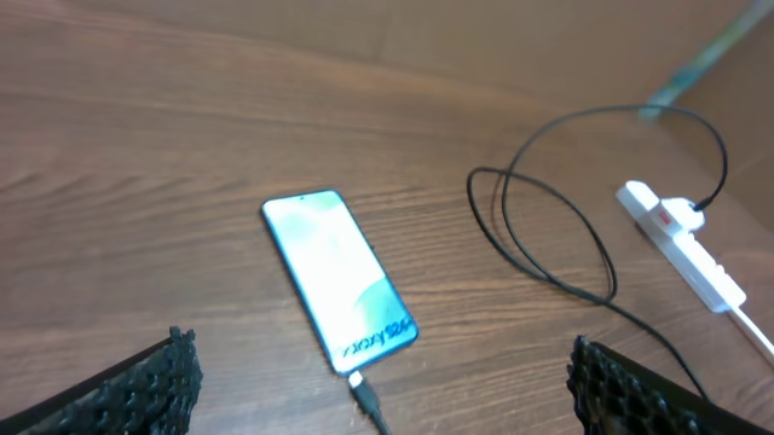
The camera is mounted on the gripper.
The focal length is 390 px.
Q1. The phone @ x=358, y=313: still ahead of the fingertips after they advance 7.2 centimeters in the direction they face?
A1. yep

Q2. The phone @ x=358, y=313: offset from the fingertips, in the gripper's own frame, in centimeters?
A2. left 2.2 / down 12.5 / forward 16.6

